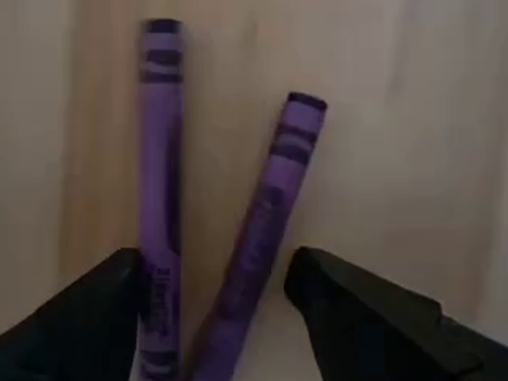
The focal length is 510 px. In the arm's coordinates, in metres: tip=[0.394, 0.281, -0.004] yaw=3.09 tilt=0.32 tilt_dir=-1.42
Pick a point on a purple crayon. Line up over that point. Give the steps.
Purple crayon: at (251, 264)
Where the gripper would land: (234, 273)
Offset right in the picture: about 0.004 m
Offset up in the picture: about 0.004 m
Picture right, in the arm's axes = (cos(yaw), sin(yaw)) = (cos(3.09), sin(3.09)) = (-0.999, 0.052)
Picture up, in the arm's axes = (-sin(yaw), cos(yaw)) = (-0.052, -0.999)
Move = offset right * picture right + offset up * picture up = 0.004 * (-0.999, 0.052) + 0.004 * (-0.052, -0.999) = (-0.004, -0.004) m
New position = tip + move = (0.394, 0.281) + (-0.004, -0.004) = (0.390, 0.277) m
Length of the move = sqrt((-0.004)^2 + (-0.004)^2) = 0.006 m
Lined up to begin with (within 0.02 m)? 0.006 < 0.02, so yes
